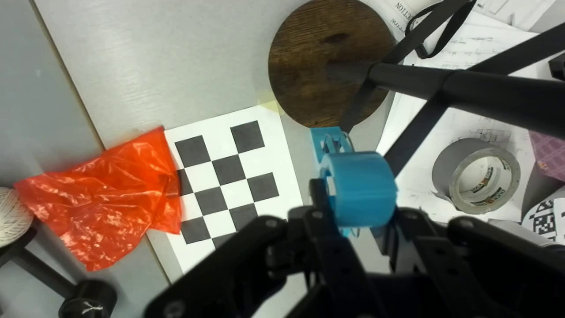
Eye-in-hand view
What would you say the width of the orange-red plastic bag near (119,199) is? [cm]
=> Roughly 18.4 centimetres.
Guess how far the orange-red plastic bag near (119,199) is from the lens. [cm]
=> Somewhere near 44.9 centimetres.
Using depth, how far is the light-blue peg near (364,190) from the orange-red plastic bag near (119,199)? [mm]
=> They're about 411 millimetres apart.
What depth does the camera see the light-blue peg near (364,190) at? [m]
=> 0.133 metres, roughly.
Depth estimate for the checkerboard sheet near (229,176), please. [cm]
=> Roughly 47.3 centimetres.
